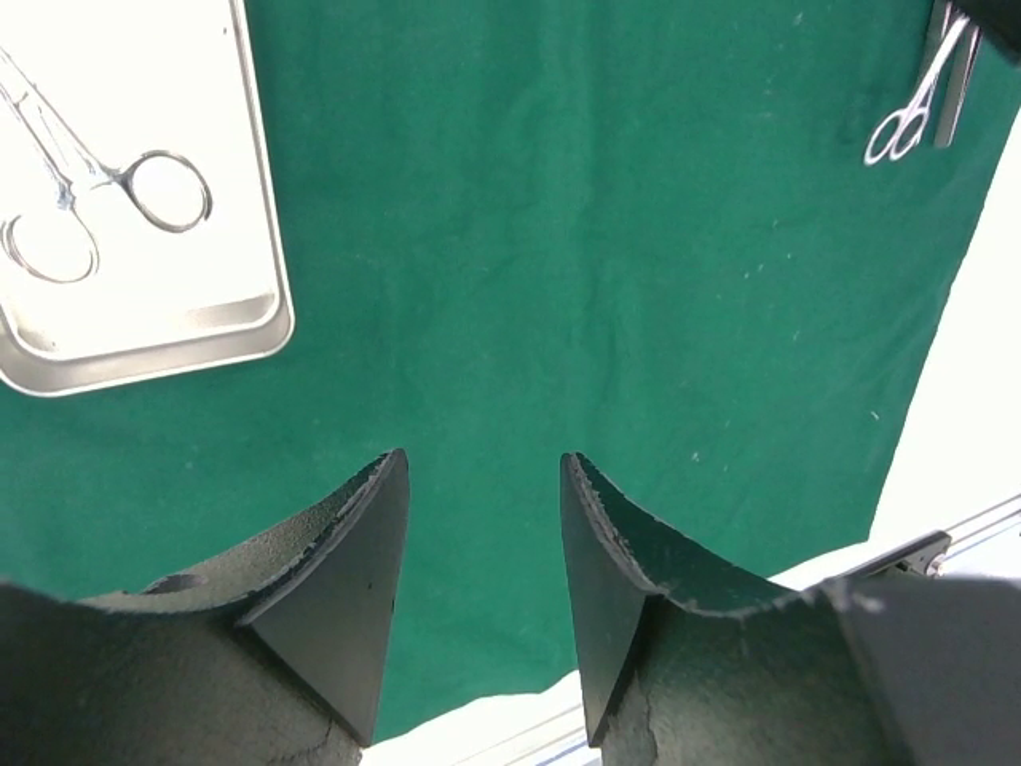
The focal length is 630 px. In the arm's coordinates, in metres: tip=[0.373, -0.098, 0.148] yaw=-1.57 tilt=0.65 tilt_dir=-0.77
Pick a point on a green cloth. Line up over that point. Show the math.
Green cloth: pixel (594, 227)
Where the gripper would land: (349, 310)
Error right in the picture ≈ 0.117 m
Error up in the picture ≈ 0.024 m
Picture right, in the arm's axes = (cos(yaw), sin(yaw)) = (cos(-1.57), sin(-1.57)) = (0.001, -1.000)
Picture up, in the arm's axes = (-sin(yaw), cos(yaw)) = (1.000, 0.001)
Move = error right · picture right + error up · picture up = 0.117 · (0.001, -1.000) + 0.024 · (1.000, 0.001) = (0.024, -0.117) m
Target = tip + move = (0.373, -0.098) + (0.024, -0.117) = (0.397, -0.215) m
Length of the move = √(0.024² + (-0.117)²) = 0.119 m
Lined up already (within 0.02 m)? 0.119 ≥ 0.02, so no
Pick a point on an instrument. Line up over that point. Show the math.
Instrument: pixel (72, 166)
Where the gripper would land: (349, 310)
Error right in the picture ≈ -0.082 m
Error up in the picture ≈ 0.059 m
Picture right, in the arm's axes = (cos(yaw), sin(yaw)) = (cos(-1.57), sin(-1.57)) = (0.001, -1.000)
Picture up, in the arm's axes = (-sin(yaw), cos(yaw)) = (1.000, 0.001)
Move = error right · picture right + error up · picture up = -0.082 · (0.001, -1.000) + 0.059 · (1.000, 0.001) = (0.059, 0.082) m
Target = tip + move = (0.373, -0.098) + (0.059, 0.082) = (0.432, -0.016) m
Length of the move = √(0.059² + 0.082²) = 0.101 m
Lined up already (within 0.02 m)? 0.101 ≥ 0.02, so no
